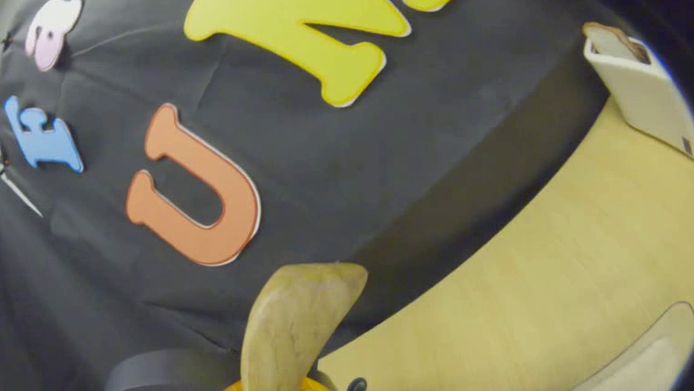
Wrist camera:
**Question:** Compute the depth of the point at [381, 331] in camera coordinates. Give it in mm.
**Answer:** 594 mm

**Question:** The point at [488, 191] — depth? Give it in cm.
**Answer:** 49.3 cm

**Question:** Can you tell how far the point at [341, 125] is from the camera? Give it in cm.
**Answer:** 45.3 cm

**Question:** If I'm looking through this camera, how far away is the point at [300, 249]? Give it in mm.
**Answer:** 578 mm

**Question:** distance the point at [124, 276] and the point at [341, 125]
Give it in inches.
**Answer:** 30.3 in

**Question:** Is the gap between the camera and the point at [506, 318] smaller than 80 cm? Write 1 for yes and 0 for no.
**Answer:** 1

